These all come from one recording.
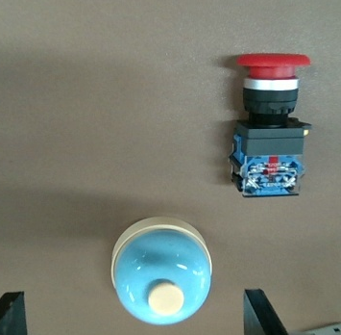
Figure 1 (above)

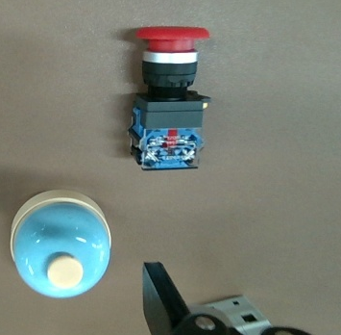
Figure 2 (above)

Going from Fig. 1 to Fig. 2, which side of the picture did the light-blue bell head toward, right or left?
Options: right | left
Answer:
left
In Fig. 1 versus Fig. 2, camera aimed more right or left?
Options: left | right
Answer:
left
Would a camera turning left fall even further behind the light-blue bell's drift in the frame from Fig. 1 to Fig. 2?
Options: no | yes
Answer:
no
